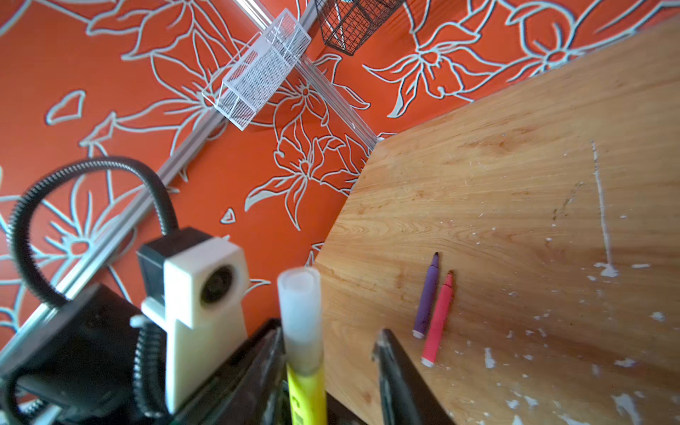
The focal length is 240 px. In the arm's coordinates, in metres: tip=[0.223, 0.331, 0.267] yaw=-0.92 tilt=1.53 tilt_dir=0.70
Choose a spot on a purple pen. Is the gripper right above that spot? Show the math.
Purple pen: at (433, 272)
Spot straight below the gripper: (329, 341)
Gap right in the image ≈ -0.022 m (measured parallel to the ground, though from here the point appears right of the landing spot)
Gap up in the image ≈ 0.208 m
Image right, in the arm's axes = (cos(yaw), sin(yaw)) = (cos(-0.92), sin(-0.92)) = (0.606, -0.796)
Image up, in the arm's axes = (-sin(yaw), cos(yaw)) = (0.796, 0.606)
Move = gap right × image right + gap up × image up = -0.022 × (0.606, -0.796) + 0.208 × (0.796, 0.606) = (0.152, 0.144) m
Goal = tip + move = (0.223, 0.331) + (0.152, 0.144) = (0.375, 0.475) m
Distance to move = √(0.152² + 0.144²) = 0.209 m
Lined up (within 0.02 m)? 0.209 ≥ 0.02, so no
